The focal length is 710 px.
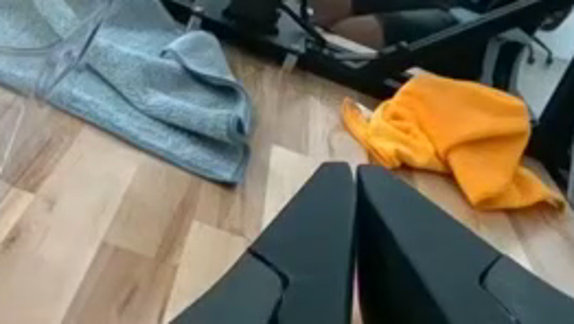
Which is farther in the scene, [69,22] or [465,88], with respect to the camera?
[465,88]

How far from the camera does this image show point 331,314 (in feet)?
0.212

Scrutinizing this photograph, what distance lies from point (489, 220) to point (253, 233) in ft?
0.821

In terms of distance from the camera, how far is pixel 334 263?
0.074 meters

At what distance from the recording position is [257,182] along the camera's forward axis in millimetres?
516

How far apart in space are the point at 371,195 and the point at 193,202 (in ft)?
1.231

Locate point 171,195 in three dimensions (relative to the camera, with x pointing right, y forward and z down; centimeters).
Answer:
(-7.3, 45.8, 2.0)

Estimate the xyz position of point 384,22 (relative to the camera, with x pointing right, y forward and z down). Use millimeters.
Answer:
(108, 772, -154)

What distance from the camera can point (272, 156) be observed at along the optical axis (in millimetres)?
561

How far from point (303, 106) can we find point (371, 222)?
0.593 metres

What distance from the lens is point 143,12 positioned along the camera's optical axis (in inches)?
25.96

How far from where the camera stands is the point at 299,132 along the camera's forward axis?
2.025 feet

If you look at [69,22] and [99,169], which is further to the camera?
[69,22]

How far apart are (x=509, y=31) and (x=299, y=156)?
0.323 meters

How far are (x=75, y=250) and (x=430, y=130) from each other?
0.384 m

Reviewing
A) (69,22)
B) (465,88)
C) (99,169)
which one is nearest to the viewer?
(99,169)

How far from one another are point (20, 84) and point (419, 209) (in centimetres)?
46.2

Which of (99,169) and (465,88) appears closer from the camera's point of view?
(99,169)

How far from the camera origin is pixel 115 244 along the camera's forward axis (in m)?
0.394

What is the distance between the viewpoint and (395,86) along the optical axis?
773 mm

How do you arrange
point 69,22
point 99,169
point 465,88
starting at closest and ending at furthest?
point 99,169 < point 69,22 < point 465,88

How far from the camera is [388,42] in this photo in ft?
2.584

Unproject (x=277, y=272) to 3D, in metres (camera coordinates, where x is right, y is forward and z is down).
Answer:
(-0.001, 0.071, 0.011)
